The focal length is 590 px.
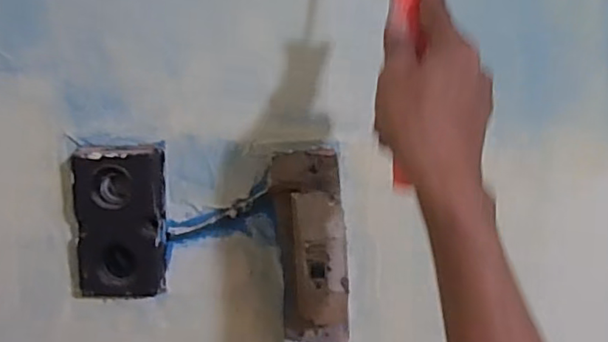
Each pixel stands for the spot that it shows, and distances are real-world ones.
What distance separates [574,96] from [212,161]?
1.169 ft

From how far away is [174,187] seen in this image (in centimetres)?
57.4

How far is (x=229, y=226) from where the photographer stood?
57.6cm

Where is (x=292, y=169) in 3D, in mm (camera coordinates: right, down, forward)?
(-11, -1, 561)

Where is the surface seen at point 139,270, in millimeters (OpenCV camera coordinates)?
(-150, 91, 541)

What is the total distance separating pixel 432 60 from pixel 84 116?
351mm

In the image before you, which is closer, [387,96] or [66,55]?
[387,96]

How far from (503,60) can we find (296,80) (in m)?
0.195

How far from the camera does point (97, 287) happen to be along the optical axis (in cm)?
54.9

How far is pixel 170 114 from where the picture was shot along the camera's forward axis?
1.865ft

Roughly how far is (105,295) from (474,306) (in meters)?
0.369

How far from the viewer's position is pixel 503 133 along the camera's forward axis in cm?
57.1

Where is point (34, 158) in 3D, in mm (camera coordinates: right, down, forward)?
(-255, -12, 561)

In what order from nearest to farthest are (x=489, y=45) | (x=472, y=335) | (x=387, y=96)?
(x=472, y=335) → (x=387, y=96) → (x=489, y=45)

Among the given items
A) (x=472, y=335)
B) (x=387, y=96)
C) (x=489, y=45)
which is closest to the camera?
(x=472, y=335)

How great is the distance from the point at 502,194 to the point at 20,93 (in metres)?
0.472

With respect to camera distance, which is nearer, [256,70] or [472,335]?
[472,335]

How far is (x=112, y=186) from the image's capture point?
0.552 meters

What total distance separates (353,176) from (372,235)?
0.062m

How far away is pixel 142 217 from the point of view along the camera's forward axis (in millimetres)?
536

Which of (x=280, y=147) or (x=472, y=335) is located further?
(x=280, y=147)

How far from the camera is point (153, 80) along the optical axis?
0.565m

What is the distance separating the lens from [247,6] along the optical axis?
0.560 m
